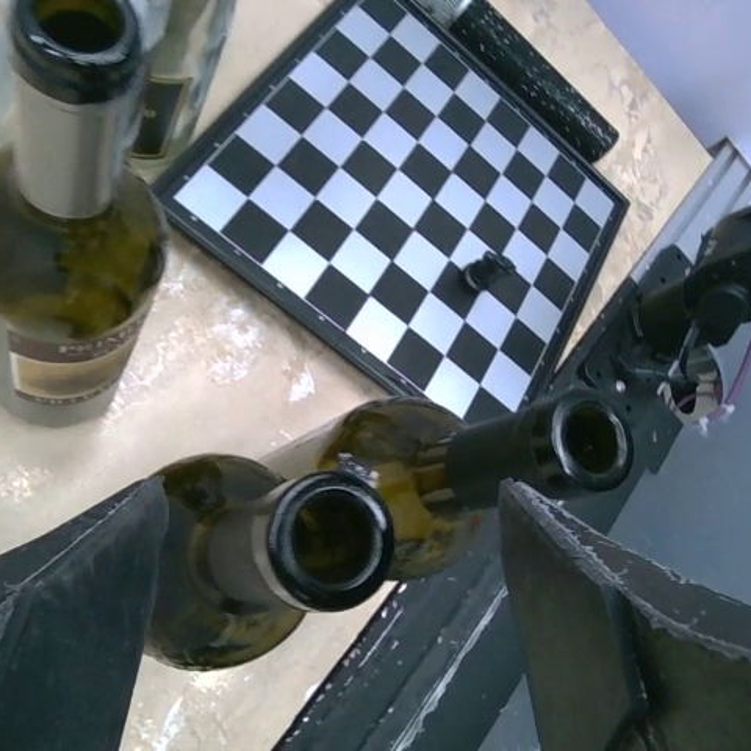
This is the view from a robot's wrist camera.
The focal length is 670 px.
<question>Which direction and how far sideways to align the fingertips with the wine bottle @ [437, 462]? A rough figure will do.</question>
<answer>right 0.03 meters</answer>
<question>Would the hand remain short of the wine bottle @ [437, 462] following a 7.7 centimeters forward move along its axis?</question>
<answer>no</answer>
